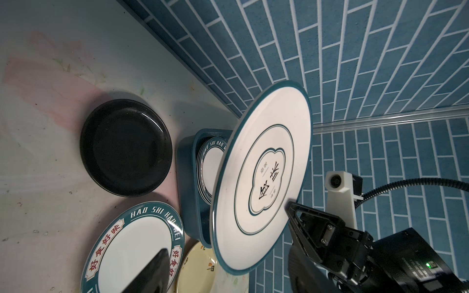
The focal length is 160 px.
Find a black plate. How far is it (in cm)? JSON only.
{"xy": [126, 148], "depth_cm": 27.1}
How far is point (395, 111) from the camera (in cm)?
59.2
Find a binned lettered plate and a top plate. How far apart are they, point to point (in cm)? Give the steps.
Binned lettered plate: at (147, 229), depth: about 30.4 cm
Top plate: at (264, 161), depth: about 16.6 cm
Gap in the image plane: about 22.0 cm
Depth gap = 30.4 - 16.6 = 13.8 cm
Total distance = sqrt(gap in the image plane^2 + depth gap^2) = sqrt(22.0^2 + 13.8^2) = 26.0 cm
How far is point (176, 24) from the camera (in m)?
0.338
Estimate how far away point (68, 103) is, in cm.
21.8
